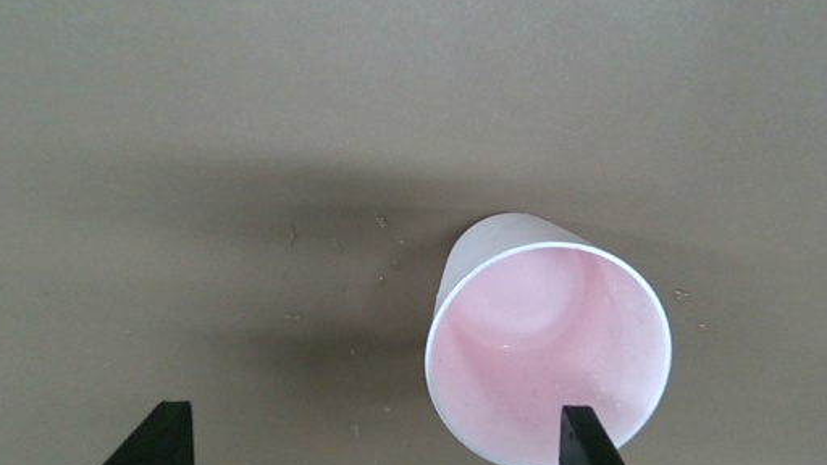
1. Is the pink cup on the gripper's line, within 3.2 centimetres?
nope
2. Project the fingertip-to-pink cup vector onto the approach axis: how long is it?
about 10.8 centimetres
